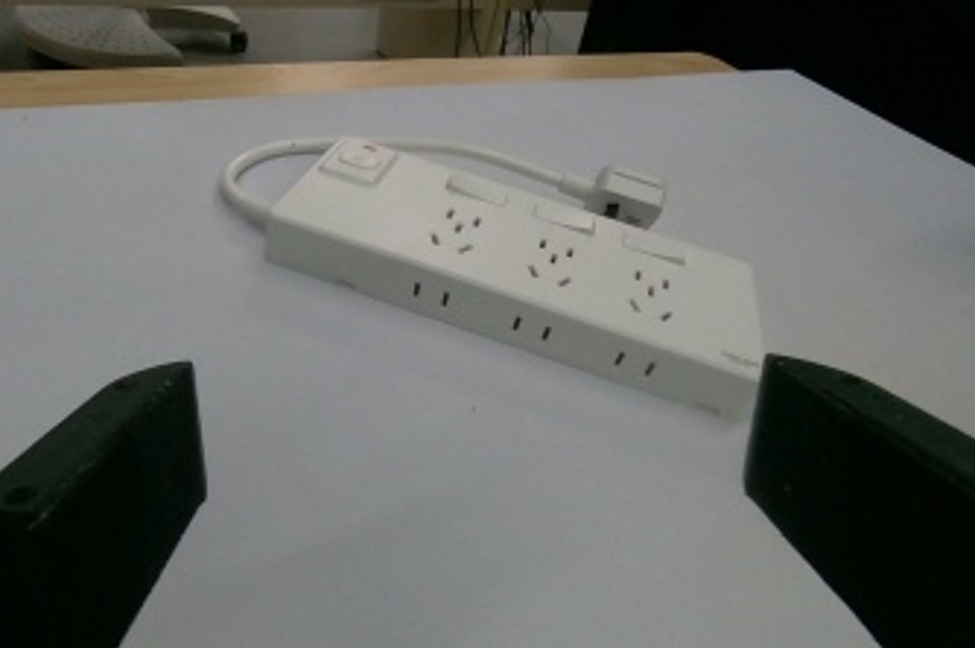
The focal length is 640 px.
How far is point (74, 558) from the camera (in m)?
0.067
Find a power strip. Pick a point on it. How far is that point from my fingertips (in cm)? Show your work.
Where the fingertips would meet: pixel (463, 392), depth ≈ 11.4 cm
Power strip: pixel (596, 293), depth ≈ 26.4 cm
Ahead = object depth - fingertip depth = 26.4 - 11.4 = 15.0 cm
Right of the fingertips ≈ 6.9 cm
Down from the fingertips ≈ -3.1 cm
Total distance = √(ahead² + right² + down²) = √(15.0² + 6.9² + (-3.1)²) = 16.8 cm
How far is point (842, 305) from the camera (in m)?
0.337
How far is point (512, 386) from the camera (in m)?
0.252
